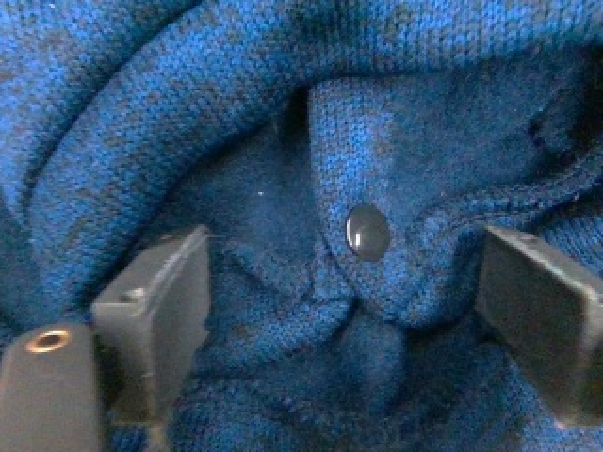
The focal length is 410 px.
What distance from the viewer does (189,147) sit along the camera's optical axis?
0.08 m

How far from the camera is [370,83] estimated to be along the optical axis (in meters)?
0.09

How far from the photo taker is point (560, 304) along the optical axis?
6.6cm

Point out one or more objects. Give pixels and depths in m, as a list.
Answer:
- small snap button (368, 232): 0.095 m

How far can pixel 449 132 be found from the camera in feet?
0.31

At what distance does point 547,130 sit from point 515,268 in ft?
0.15

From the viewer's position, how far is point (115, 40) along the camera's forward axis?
74 millimetres

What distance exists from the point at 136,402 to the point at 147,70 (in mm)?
57

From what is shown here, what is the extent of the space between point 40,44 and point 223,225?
0.05 m

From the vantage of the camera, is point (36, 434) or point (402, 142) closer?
point (36, 434)

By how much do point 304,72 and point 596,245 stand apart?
0.226 ft

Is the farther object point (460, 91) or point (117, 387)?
point (460, 91)

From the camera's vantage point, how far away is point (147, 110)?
7.5cm

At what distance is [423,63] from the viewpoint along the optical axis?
2.95 inches

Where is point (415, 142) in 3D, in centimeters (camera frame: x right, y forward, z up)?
(2.6, 9.4, 1.9)

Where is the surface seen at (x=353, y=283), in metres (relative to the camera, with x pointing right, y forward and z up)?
(0.012, 0.096, -0.013)

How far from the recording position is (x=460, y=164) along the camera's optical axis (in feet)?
0.32

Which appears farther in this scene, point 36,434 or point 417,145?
point 417,145
